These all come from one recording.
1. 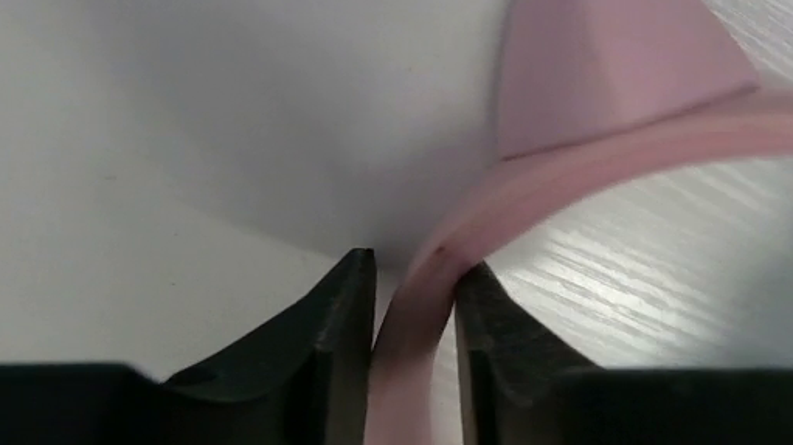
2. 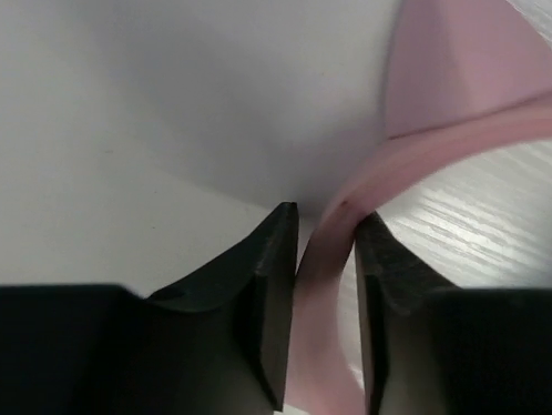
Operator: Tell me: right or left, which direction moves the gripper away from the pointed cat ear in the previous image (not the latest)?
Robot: Left
